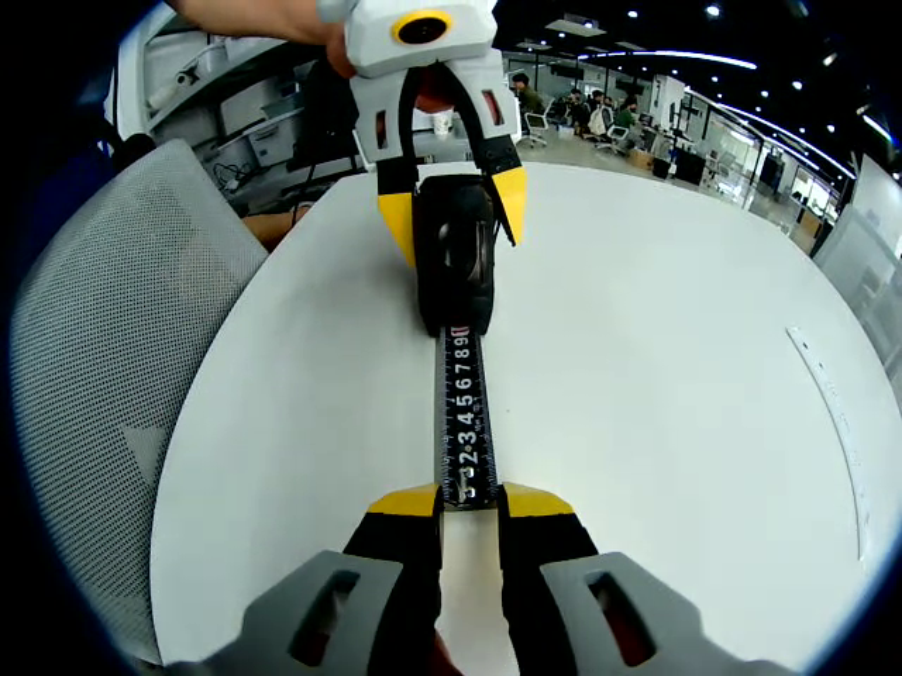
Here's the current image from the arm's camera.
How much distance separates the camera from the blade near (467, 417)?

Roughly 13.5 cm

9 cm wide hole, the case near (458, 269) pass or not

Yes

